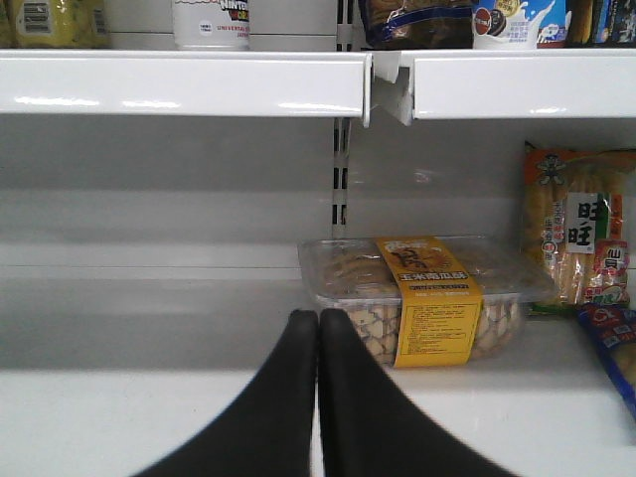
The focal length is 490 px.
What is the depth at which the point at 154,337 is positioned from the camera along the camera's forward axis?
541 mm

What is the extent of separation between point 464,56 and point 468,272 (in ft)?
0.972

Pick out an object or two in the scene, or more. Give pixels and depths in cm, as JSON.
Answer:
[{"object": "yellow label", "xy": [417, 299], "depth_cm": 44.0}]

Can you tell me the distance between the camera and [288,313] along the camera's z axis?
0.588 metres

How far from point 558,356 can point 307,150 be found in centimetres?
36.0

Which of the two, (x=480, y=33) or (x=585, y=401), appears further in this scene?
(x=585, y=401)

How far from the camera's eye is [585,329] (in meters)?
0.535

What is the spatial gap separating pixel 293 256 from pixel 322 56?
1.420ft

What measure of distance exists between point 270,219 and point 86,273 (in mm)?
261

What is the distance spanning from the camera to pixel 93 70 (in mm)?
248

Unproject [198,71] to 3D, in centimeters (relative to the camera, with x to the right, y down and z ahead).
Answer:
(-6.0, -7.6, 24.9)

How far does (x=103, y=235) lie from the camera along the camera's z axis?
656mm

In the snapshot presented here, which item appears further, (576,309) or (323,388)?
(576,309)

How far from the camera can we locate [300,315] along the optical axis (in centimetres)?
11.4

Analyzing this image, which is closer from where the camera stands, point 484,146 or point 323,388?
point 323,388

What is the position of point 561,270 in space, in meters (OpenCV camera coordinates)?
(0.281, 0.055, 0.572)

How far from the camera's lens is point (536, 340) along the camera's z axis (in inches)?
21.08

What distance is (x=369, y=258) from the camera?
521mm
